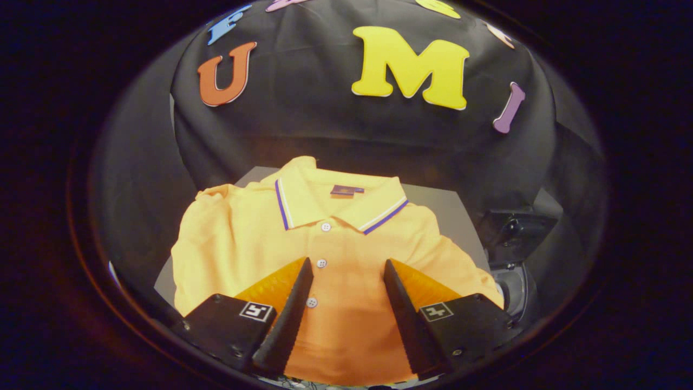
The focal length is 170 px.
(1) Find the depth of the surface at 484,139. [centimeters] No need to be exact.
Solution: 49
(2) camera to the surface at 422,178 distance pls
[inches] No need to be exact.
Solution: 25
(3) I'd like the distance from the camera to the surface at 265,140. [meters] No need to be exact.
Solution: 0.59
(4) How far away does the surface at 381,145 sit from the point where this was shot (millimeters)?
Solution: 571
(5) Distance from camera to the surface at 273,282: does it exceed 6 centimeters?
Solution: Yes
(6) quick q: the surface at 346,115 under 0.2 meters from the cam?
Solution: No
